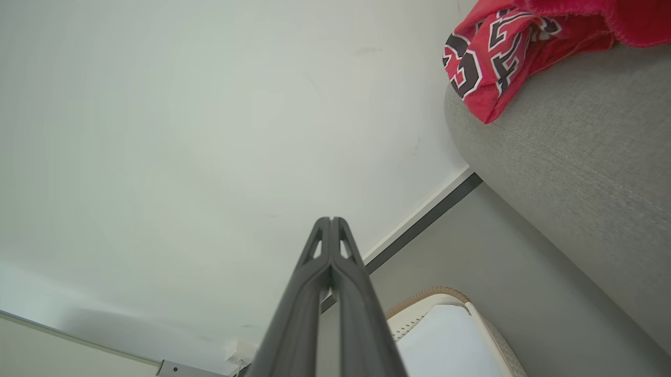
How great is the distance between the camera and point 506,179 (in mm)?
290

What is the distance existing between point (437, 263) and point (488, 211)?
0.565 ft

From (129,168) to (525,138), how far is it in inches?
28.35

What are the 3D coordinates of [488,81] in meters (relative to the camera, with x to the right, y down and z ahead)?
(0.143, -0.117, 0.225)

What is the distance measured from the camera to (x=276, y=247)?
0.721 meters

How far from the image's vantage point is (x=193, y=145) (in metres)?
0.544

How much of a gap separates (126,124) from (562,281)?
871 mm

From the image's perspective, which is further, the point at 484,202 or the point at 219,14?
the point at 484,202

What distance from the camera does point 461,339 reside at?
41.4 cm

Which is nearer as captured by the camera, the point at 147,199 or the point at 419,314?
the point at 419,314

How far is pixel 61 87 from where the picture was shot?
18.27 inches

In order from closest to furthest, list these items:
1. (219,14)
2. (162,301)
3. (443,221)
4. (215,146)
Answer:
(219,14) → (215,146) → (443,221) → (162,301)

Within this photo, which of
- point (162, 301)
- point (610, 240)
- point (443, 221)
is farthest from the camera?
point (162, 301)

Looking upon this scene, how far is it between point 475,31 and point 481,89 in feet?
0.214

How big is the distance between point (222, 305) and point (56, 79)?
70.7 centimetres

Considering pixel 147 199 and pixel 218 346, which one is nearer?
pixel 147 199

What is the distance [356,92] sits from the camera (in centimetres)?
50.6

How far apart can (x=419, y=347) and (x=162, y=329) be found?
90.1cm

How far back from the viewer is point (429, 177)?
63.1 cm

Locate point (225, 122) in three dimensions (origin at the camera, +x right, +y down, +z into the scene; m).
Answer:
(-0.219, -0.180, 0.521)

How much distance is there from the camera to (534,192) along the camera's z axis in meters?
0.244

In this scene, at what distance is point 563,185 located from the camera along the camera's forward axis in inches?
8.08

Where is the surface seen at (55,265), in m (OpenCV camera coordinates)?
(-0.804, 0.162, 0.708)
